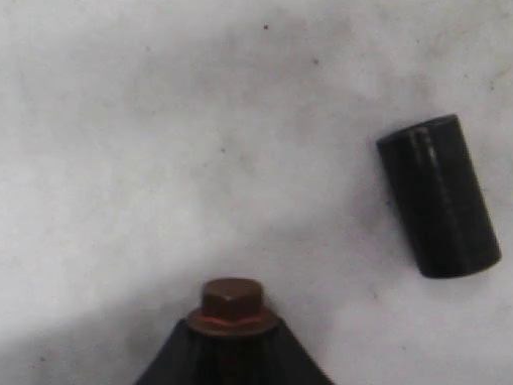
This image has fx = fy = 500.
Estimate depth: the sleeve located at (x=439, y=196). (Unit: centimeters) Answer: Somewhere near 9.9 cm.
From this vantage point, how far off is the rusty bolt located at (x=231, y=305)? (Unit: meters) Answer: The rusty bolt located at (x=231, y=305) sits about 0.107 m away.
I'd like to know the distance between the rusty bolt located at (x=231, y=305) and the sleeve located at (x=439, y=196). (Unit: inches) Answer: They're about 1.9 in apart.
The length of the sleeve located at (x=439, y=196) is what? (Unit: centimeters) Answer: Looks like 3.2 cm.
